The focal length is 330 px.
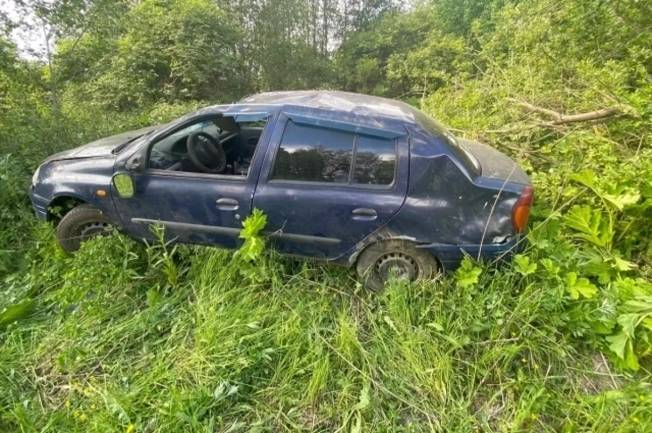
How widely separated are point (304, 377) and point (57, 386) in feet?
4.86

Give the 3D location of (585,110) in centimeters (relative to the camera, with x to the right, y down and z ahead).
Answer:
(307, -125, 388)

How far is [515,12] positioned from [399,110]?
472 cm

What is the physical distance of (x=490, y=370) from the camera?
6.78 ft

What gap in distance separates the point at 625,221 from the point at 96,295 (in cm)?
430

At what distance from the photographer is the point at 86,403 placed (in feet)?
6.10

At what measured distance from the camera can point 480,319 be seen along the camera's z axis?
2.23 meters

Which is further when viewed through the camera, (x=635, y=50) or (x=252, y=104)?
(x=635, y=50)

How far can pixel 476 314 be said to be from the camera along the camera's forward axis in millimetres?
2250

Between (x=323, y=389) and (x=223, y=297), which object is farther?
(x=223, y=297)

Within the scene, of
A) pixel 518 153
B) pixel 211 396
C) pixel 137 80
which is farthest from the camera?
pixel 137 80

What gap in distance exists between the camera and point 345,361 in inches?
82.7

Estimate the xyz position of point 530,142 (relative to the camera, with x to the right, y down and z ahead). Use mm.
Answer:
(2447, -893, 3949)

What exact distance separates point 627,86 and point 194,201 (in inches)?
200

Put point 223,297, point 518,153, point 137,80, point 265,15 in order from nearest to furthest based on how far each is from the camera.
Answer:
point 223,297
point 518,153
point 137,80
point 265,15

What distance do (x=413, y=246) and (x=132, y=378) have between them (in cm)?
202

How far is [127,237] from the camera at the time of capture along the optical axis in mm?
2713

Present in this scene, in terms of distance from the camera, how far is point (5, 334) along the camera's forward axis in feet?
7.38

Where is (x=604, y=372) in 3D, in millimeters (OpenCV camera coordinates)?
(1779, 1000, 2104)

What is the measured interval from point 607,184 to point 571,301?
108cm

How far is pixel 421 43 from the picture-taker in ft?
46.5

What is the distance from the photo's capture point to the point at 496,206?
231cm
